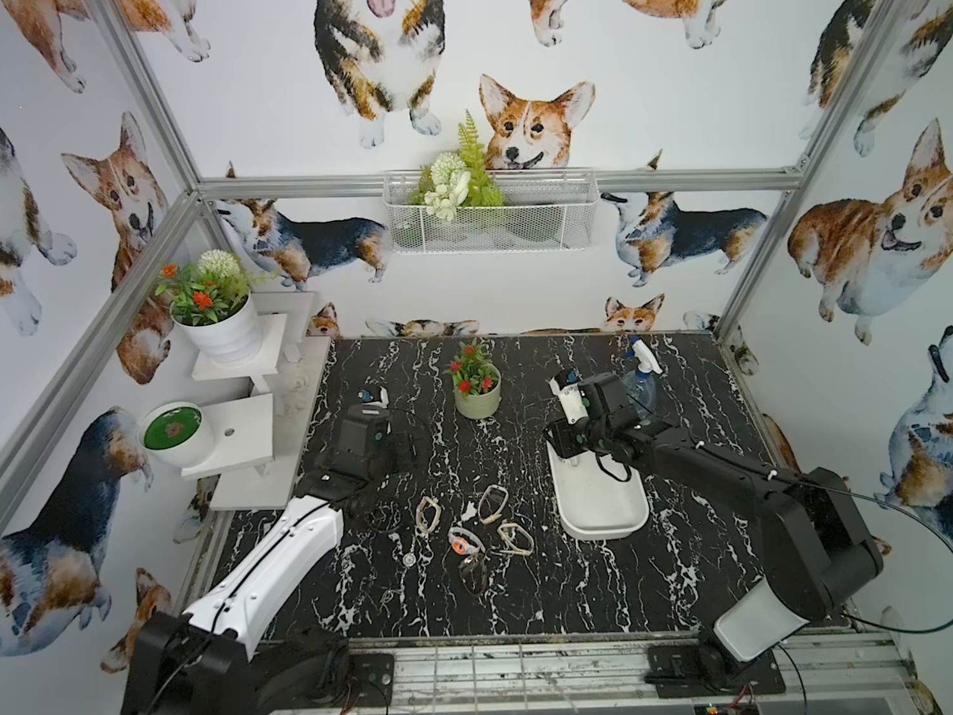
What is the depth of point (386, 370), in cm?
118.0
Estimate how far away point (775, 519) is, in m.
0.461
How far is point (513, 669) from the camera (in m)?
0.769
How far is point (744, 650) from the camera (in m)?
0.626
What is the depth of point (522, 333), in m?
1.284
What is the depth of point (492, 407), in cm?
106.2
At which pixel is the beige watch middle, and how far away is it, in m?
(492, 503), 0.948 m
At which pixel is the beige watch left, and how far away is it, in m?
(420, 523), 0.915 m
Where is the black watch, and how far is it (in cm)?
(474, 569), 86.7 cm
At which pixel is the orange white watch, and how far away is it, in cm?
(463, 542), 86.8 cm
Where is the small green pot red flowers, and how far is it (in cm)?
(476, 379), 100.2 cm
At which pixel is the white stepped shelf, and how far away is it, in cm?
(284, 320), 95.9 cm
